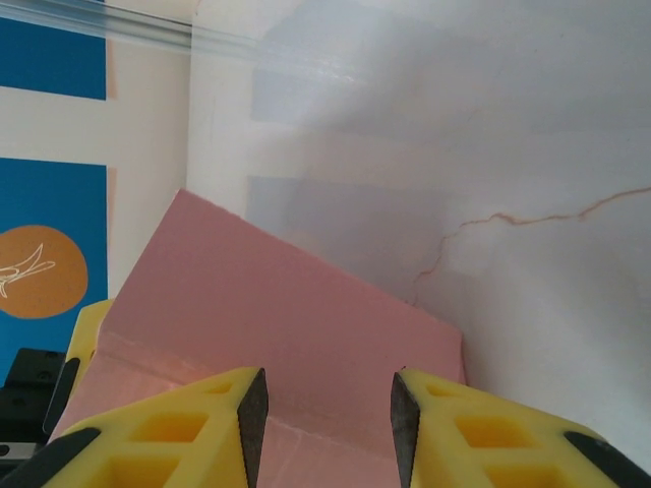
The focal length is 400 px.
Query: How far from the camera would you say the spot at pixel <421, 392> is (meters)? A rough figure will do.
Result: around 0.08 m
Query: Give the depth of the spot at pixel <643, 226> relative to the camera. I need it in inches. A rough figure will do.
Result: around 3 in
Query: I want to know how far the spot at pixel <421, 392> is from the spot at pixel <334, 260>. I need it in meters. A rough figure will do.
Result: around 0.14 m
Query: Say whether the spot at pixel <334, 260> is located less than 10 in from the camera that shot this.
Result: yes
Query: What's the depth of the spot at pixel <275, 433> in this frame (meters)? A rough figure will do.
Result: around 0.11 m
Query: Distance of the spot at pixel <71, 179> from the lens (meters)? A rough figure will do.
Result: around 0.67 m
